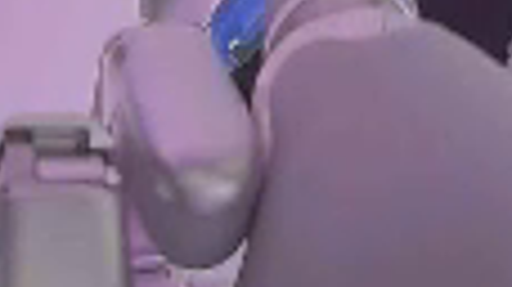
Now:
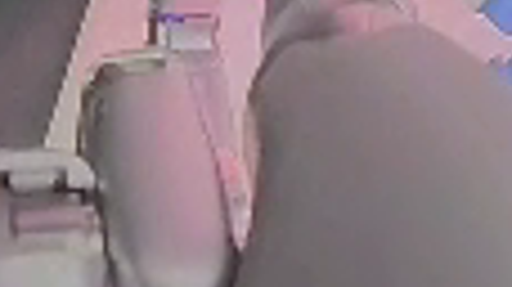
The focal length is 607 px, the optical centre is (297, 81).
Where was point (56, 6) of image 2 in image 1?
out of view
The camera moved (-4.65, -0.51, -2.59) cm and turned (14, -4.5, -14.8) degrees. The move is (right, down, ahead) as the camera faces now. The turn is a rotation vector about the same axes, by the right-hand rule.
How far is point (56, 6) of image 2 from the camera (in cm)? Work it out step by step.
In image 1: out of view, so can't triangulate
Depth ~ 14.4 cm
